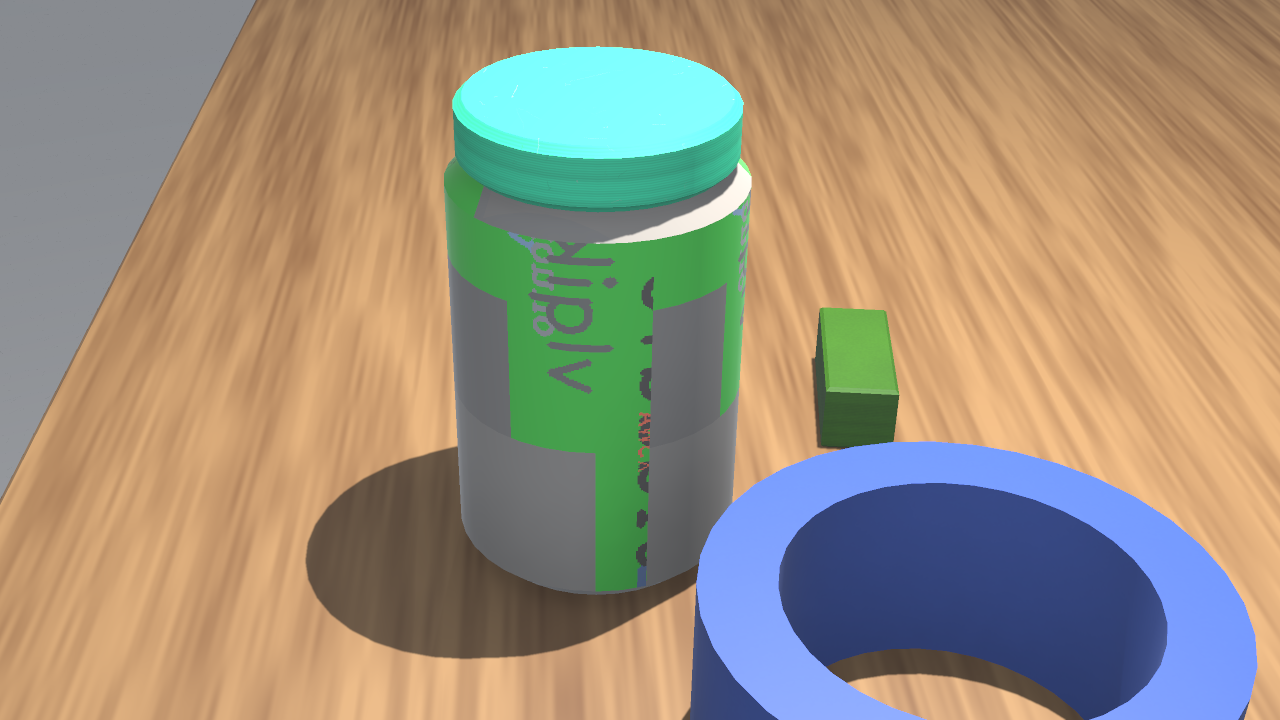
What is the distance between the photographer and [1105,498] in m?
0.330

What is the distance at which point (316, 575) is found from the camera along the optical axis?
378 mm

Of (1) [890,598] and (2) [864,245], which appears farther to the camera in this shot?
(2) [864,245]

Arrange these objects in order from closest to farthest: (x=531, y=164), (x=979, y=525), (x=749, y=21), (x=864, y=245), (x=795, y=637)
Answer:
1. (x=795, y=637)
2. (x=531, y=164)
3. (x=979, y=525)
4. (x=864, y=245)
5. (x=749, y=21)

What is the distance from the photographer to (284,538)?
0.391 meters

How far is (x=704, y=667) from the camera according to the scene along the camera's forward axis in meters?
0.296

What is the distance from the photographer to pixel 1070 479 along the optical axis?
33.6cm

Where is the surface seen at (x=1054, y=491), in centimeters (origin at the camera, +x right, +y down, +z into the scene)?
(9.1, 2.9, 33.2)

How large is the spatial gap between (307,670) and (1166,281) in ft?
1.072

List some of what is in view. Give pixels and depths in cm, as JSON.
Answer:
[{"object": "jar", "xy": [596, 312], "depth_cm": 32.6}]

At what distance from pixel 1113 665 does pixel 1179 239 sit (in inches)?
10.58

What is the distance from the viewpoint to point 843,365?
1.415ft

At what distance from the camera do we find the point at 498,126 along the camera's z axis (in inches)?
12.58

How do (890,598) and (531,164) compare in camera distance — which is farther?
(890,598)

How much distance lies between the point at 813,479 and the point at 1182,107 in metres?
0.410

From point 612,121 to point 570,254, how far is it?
30 millimetres

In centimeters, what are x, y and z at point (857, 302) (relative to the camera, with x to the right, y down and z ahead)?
(7.3, -1.9, 50.6)

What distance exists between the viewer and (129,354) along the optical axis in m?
0.469
